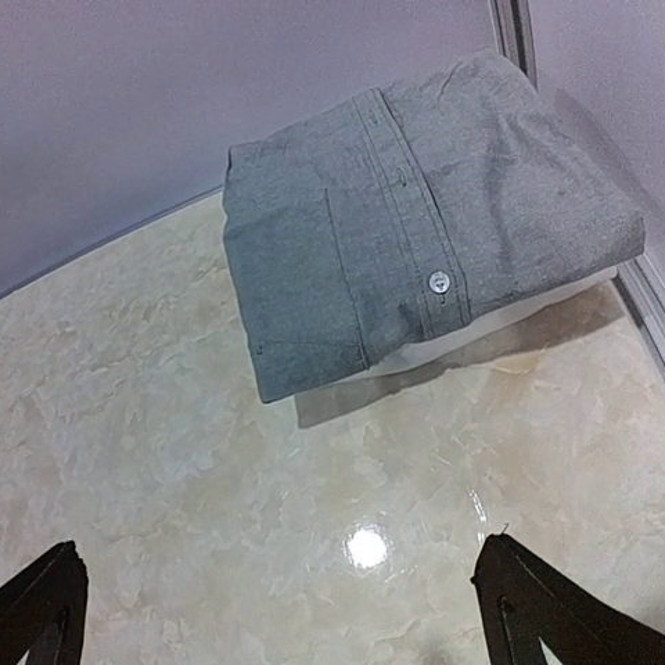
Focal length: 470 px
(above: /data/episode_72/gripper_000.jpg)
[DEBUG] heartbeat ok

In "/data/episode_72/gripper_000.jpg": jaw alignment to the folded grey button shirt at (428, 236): right: 8.9 centimeters; up: 2.7 centimeters
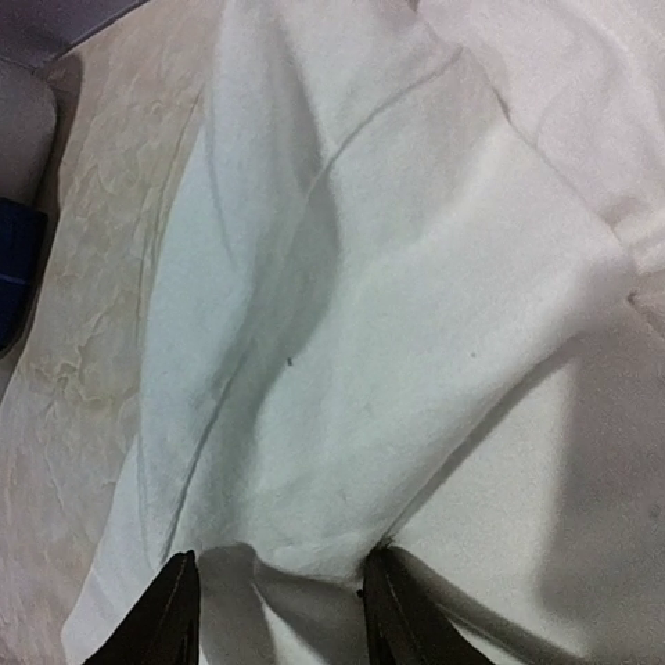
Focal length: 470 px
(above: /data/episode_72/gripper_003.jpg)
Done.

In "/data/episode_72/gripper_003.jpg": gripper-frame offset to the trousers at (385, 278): right: 2.2 centimeters; up: 5.6 centimeters; forward: 3.2 centimeters
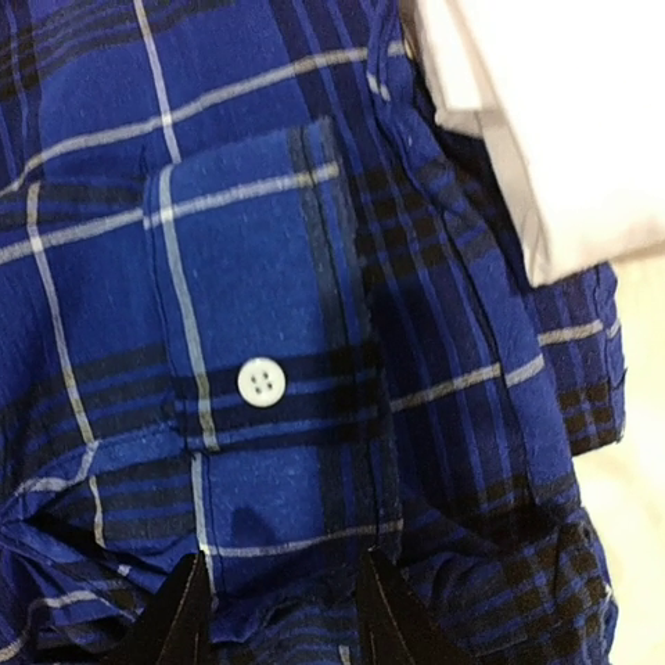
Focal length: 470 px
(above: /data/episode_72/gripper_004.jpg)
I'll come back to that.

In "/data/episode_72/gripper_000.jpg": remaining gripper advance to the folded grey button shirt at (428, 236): 19.9 centimeters
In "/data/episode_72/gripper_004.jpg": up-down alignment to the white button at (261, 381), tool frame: up: 2.3 centimeters
